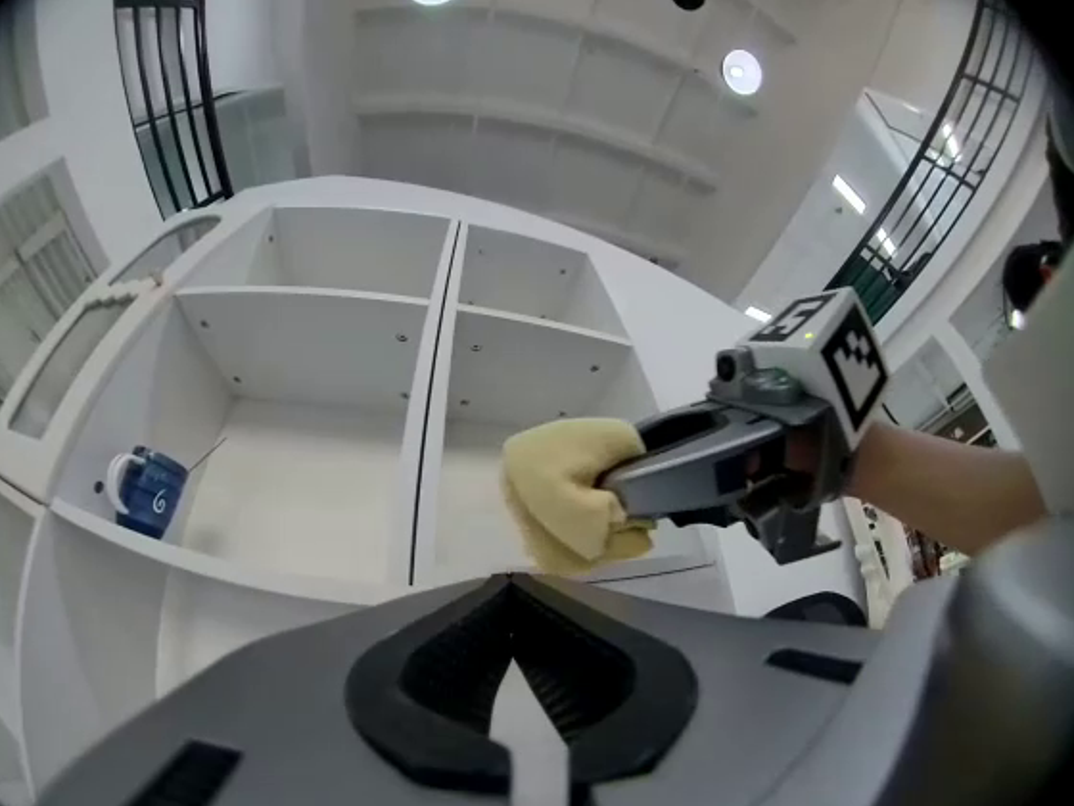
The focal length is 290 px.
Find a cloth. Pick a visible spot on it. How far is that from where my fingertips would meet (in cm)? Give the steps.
Where the fingertips would meet: pixel (522, 557), depth ≈ 11.0 cm
Cloth: pixel (572, 526), depth ≈ 13.9 cm
Ahead = object depth - fingertip depth = 13.9 - 11.0 = 2.9 cm
Right of the fingertips ≈ 2.7 cm
Down from the fingertips ≈ -0.2 cm
Distance = sqrt(ahead^2 + right^2 + down^2) = sqrt(2.9^2 + 2.7^2 + (-0.2)^2) = 4.0 cm
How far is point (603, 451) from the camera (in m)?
0.146
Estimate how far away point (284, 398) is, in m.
0.458
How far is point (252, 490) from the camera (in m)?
0.371
